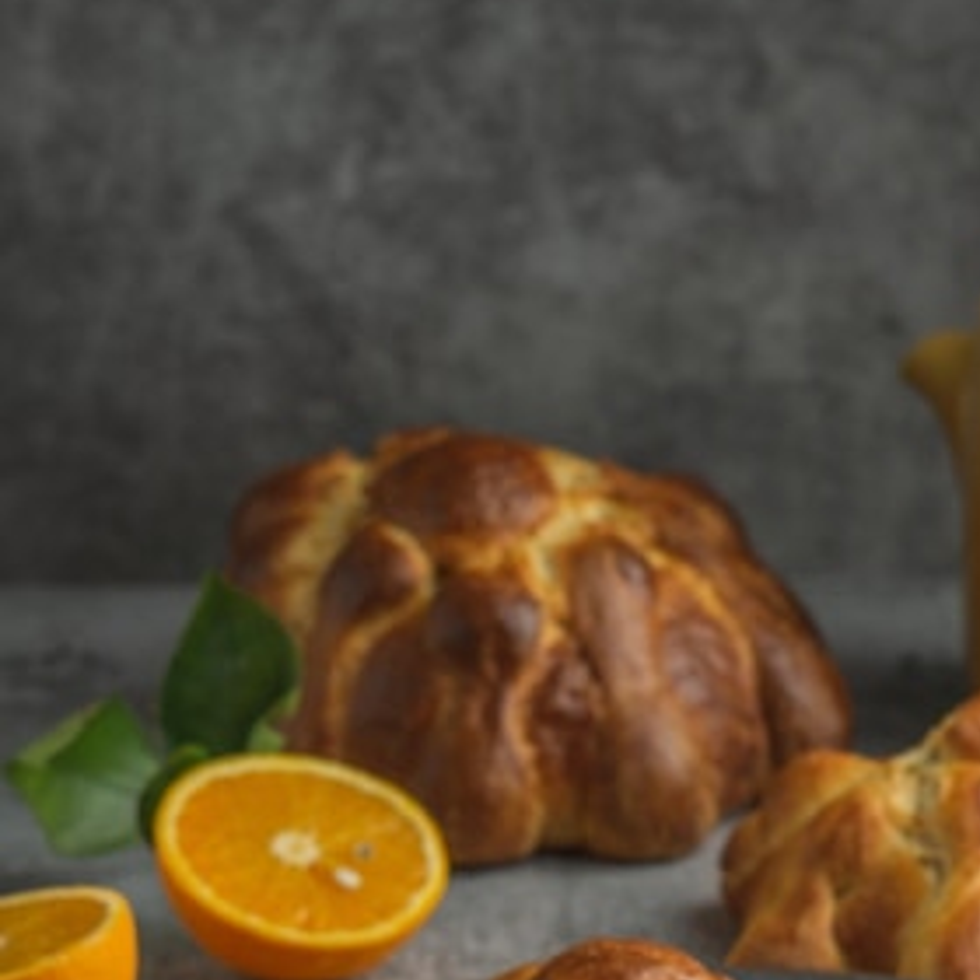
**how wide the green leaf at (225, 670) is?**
Roughly 3.0 centimeters

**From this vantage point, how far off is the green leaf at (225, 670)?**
Roughly 120.0 centimeters

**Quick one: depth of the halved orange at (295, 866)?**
Roughly 114.6 centimeters

